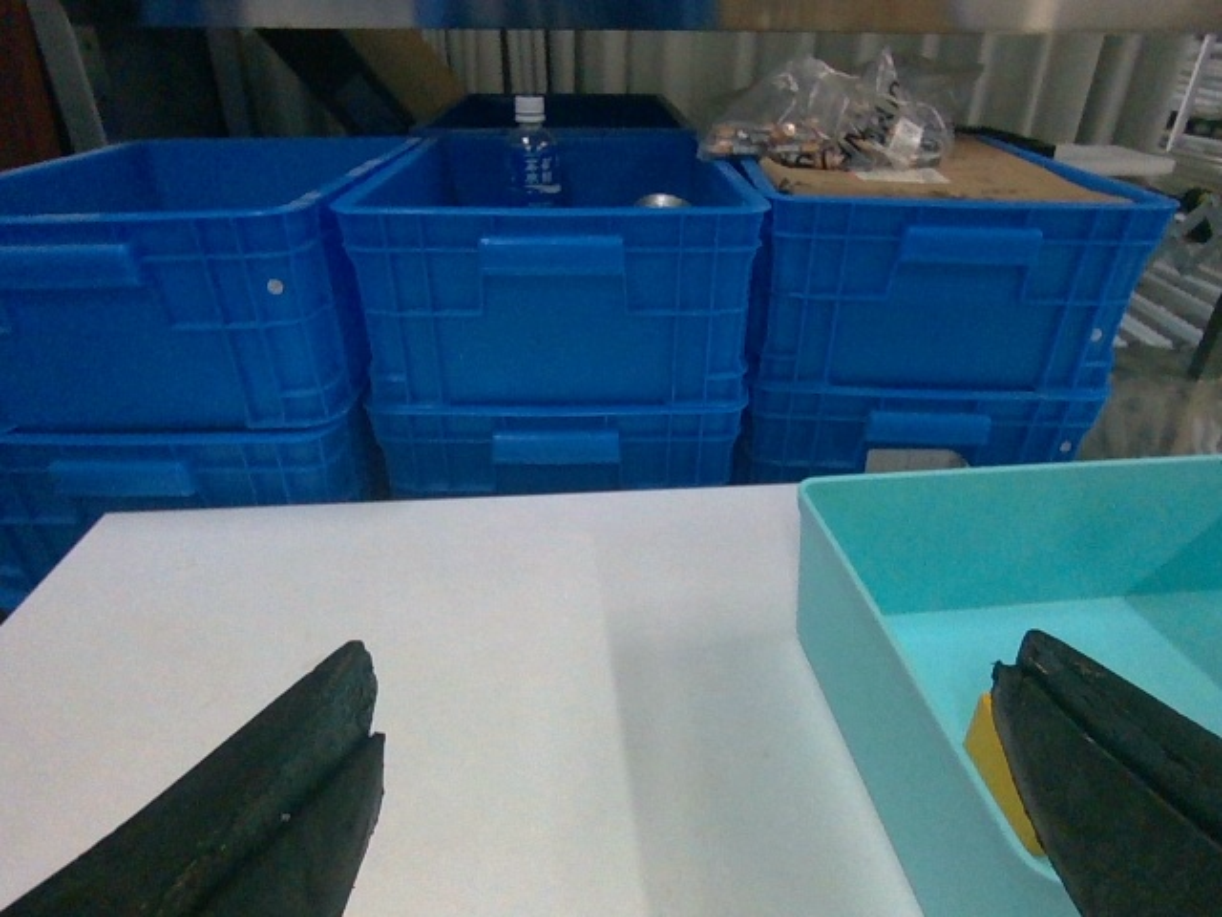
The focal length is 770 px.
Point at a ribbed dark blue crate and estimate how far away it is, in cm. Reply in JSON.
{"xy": [596, 300], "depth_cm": 57.9}
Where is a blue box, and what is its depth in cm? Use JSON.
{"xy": [527, 449], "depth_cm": 62.7}
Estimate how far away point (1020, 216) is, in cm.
59.1
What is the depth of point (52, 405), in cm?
56.8
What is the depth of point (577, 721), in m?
0.410
